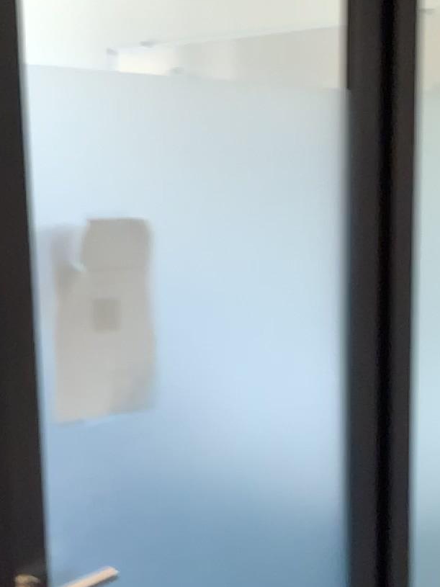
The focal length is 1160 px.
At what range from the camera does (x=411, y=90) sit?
7.05ft

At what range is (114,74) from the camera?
173 centimetres

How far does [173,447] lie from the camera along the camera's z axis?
183 centimetres

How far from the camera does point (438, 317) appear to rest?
8.21 feet

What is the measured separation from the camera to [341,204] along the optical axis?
86.2 inches

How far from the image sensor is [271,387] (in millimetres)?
1997

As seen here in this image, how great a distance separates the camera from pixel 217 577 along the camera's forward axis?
193cm

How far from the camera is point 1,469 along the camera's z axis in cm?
153

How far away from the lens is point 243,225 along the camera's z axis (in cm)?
189
